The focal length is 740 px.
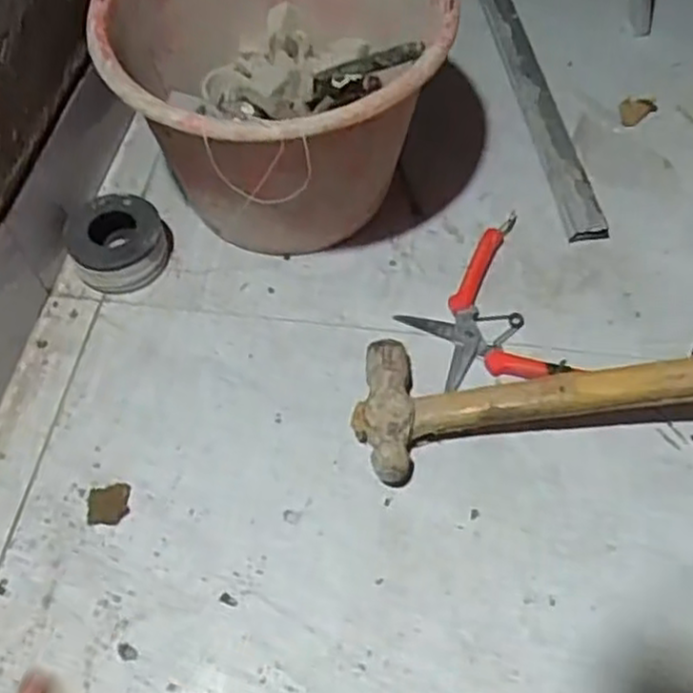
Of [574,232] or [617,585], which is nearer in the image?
[617,585]

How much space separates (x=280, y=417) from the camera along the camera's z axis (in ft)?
1.966

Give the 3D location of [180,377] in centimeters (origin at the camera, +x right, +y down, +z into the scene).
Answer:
(-13.9, 2.6, 62.2)

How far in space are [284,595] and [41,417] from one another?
9.71 inches

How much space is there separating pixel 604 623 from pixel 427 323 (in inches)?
10.38

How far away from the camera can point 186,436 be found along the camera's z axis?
59.5cm

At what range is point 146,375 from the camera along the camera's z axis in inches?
24.60

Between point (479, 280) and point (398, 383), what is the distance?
136 millimetres

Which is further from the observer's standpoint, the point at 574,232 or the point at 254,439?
the point at 574,232

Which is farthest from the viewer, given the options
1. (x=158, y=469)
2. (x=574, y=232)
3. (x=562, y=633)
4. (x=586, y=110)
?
(x=586, y=110)

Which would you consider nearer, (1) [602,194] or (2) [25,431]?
(2) [25,431]

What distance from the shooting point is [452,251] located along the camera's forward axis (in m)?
0.693

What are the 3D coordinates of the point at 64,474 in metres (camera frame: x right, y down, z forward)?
(-0.218, 0.098, 0.576)

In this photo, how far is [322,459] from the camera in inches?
22.74

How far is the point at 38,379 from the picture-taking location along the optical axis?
0.623 meters

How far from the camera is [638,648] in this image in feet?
1.655

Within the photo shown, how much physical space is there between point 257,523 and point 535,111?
0.510m

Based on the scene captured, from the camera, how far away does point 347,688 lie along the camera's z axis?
0.495 metres

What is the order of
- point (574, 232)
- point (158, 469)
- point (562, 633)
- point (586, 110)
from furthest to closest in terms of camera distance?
1. point (586, 110)
2. point (574, 232)
3. point (158, 469)
4. point (562, 633)

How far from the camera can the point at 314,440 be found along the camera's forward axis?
23.15 inches

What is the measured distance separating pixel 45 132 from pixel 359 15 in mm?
311

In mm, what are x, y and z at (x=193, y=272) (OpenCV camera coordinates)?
(-144, -70, 689)

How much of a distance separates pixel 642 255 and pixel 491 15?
15.70 inches
